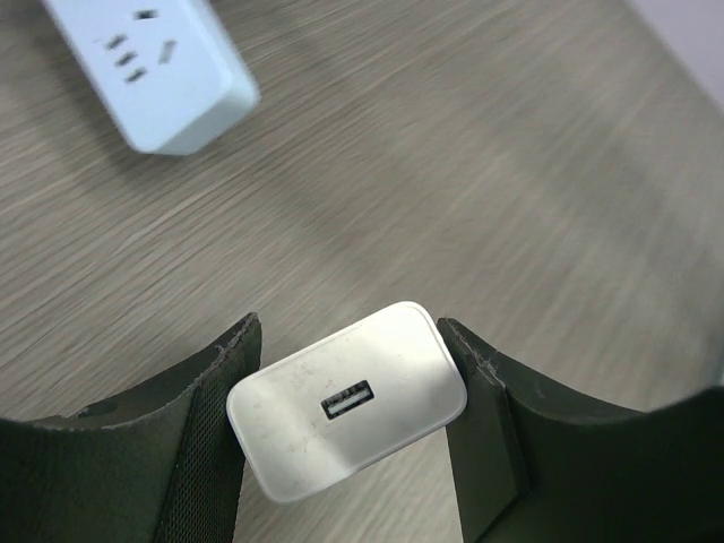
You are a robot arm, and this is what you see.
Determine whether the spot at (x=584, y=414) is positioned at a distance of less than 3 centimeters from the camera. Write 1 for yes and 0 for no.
0
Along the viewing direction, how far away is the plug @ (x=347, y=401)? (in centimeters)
10.0 centimeters
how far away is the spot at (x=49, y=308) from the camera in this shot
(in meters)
0.162 meters
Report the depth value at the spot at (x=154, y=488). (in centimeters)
6.7 centimeters
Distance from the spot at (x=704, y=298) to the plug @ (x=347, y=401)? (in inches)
13.7 inches
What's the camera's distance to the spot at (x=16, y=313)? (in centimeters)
15.7 centimeters
